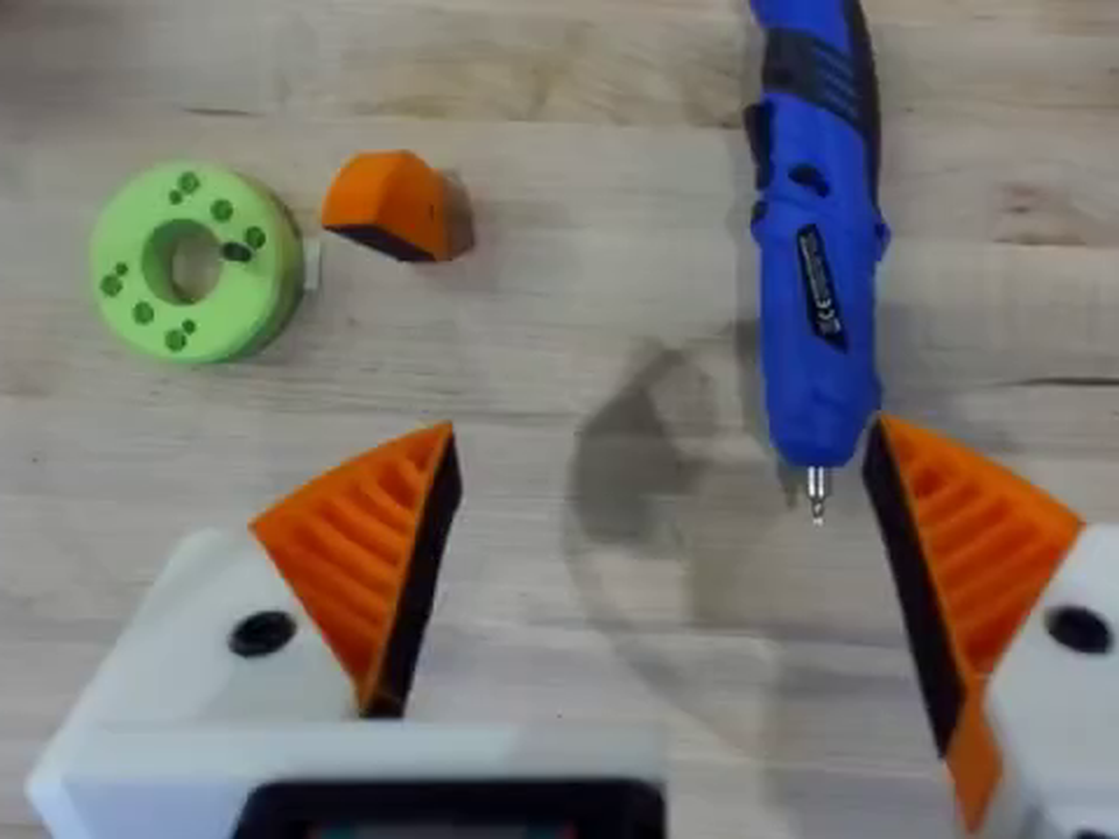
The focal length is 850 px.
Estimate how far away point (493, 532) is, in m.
0.39
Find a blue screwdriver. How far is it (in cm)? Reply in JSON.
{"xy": [812, 120], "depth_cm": 33.9}
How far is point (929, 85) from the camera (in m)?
0.37
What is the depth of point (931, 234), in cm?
37.4
